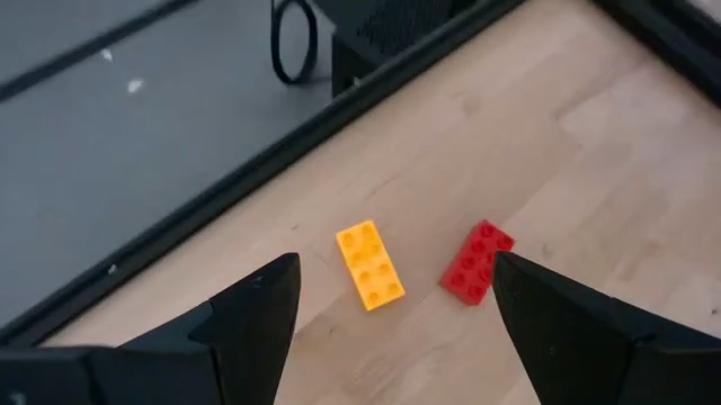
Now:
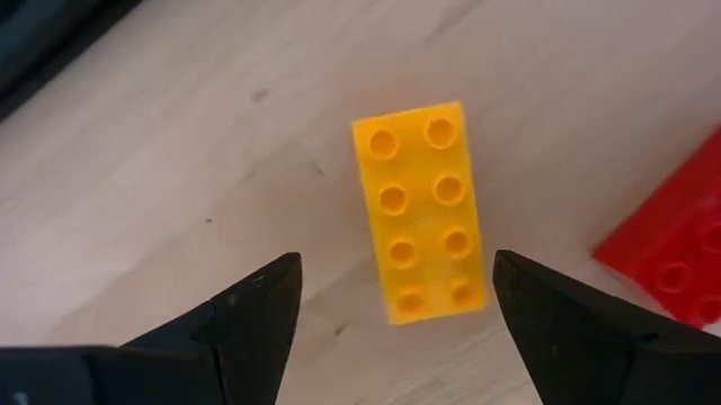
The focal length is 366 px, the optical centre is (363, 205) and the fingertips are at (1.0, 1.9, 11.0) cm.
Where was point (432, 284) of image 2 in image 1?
[378, 286]
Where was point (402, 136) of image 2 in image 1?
[354, 233]
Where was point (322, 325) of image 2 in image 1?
[321, 330]
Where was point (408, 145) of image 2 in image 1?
[356, 236]
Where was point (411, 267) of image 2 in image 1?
[370, 280]
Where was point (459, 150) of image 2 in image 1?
[375, 235]
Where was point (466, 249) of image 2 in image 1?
[389, 271]
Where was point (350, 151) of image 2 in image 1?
[334, 244]
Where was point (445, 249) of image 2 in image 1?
[381, 271]
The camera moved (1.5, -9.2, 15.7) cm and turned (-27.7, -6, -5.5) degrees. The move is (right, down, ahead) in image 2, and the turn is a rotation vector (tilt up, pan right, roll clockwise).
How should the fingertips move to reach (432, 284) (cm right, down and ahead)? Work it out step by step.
Match in image 1: (378, 286)
Lens distortion: small
Corrected for the turn = (378, 286) rotated by (27.7, 6, 5.5) degrees = (419, 109)
Parallax in y = 109 - 284 = -175 px
Pixels from centre = 109 - 205 = -96 px
Depth = (focal length * move down - pixels from centre * move ahead) / parallax = (366 * (-9.2) - (-96) * 15.7) / (-175) = (-3367.2 - (-1507.2)) / (-175) = -1860 / (-175) = 10.6 cm
Right of the camera = (x - centre x) * depth / focal length = (432 - 363) * 10.6 / 366 = 2.0 cm
Down from the camera = (y - centre y) * depth / focal length = (284 - 205) * 10.6 / 366 = 2.3 cm
From the fingertips = (right, down, depth) - fingertips = (2.0, 2.3, 10.6) - (1.0, 1.9, 11.0) = (1.0, 0.4, -0.4) cm
Between the fingers? yes
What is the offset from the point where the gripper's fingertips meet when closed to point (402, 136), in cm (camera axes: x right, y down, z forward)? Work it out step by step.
Match in image 1: (354, 233)
Lens distortion: small
Corrected for the turn = (354, 233) rotated by (27.7, 6, 5.5) degrees = (400, 48)
Parallax in y = 48 - 136 = -88 px
Pixels from centre = 48 - 205 = -157 px
Depth = (focal length * move down - pixels from centre * move ahead) / parallax = (366 * (-9.2) - (-157) * 15.7) / (-88) = (-3367.2 - (-2464.9)) / (-88) = -902.3 / (-88) = 10.3 cm
Right of the camera = (x - centre x) * depth / focal length = (402 - 363) * 10.3 / 366 = 1.1 cm
Down from the camera = (y - centre y) * depth / focal length = (136 - 205) * 10.3 / 366 = -1.9 cm
From the fingertips = (right, down, depth) - fingertips = (1.1, -1.9, 10.3) - (1.0, 1.9, 11.0) = (0.1, -3.8, -0.7) cm
Between the fingers? no
